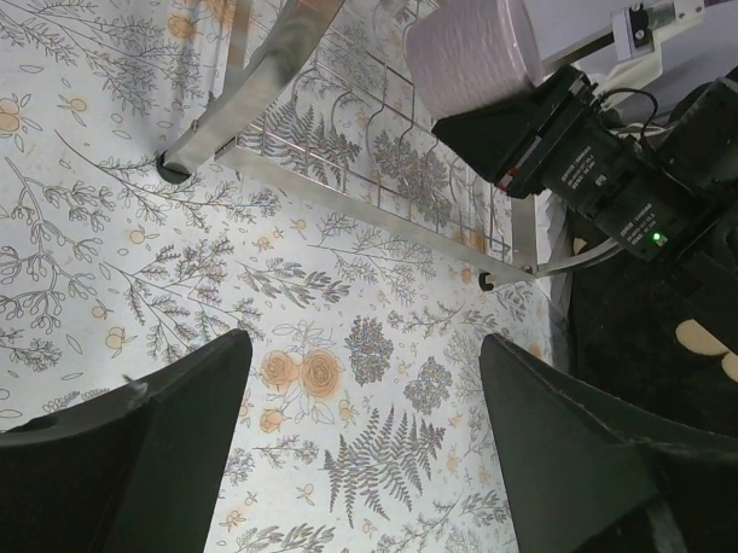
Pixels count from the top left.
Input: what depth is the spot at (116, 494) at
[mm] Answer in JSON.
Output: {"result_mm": 73}
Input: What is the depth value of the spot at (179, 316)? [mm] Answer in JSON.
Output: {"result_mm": 320}
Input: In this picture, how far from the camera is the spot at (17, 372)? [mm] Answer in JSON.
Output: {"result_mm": 255}
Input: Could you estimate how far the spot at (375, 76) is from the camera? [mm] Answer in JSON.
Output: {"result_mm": 498}
